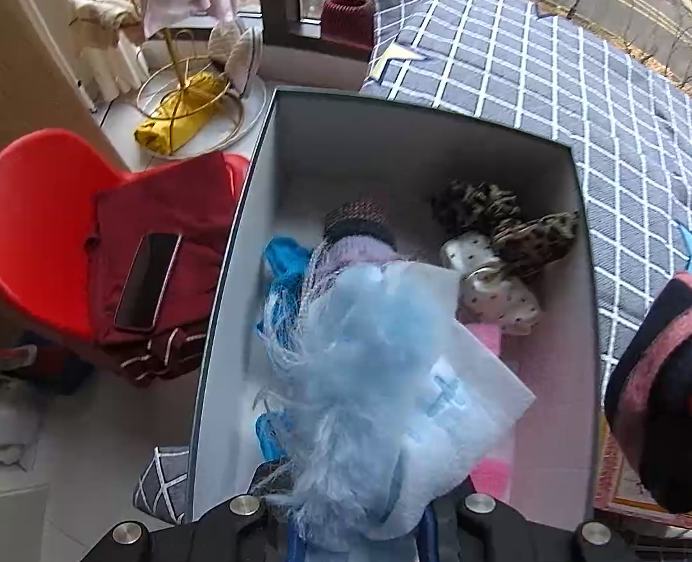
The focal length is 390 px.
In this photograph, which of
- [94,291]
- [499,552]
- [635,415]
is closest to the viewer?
[499,552]

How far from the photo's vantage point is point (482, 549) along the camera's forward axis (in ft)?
0.201

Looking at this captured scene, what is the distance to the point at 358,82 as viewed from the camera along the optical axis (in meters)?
1.019

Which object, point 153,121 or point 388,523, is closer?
point 388,523

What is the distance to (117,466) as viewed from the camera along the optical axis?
2.349 ft

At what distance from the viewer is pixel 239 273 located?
0.686ft

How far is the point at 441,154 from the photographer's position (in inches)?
10.48

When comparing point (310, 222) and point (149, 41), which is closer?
point (310, 222)

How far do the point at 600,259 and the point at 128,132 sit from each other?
4.012ft

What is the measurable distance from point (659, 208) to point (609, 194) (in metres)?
0.083

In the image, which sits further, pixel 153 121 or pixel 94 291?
pixel 153 121

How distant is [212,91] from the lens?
937mm

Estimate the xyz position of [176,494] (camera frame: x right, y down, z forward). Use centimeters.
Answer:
(-14.3, 17.0, 26.6)

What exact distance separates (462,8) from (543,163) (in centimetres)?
33.9

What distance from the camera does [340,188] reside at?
0.309 meters

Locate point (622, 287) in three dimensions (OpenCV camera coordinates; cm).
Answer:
(25.6, -0.2, 30.1)

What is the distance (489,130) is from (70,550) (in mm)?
1165

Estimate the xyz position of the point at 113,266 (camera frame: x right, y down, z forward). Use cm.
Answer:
(-35.9, -3.2, 53.2)

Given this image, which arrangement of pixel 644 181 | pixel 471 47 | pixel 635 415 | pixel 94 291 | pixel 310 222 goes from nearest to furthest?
pixel 635 415, pixel 310 222, pixel 644 181, pixel 471 47, pixel 94 291

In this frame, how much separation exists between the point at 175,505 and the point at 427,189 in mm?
331

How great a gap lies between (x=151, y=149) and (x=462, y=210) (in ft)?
3.221

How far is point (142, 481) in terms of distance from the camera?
293 millimetres

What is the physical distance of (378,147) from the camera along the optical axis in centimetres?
27.0
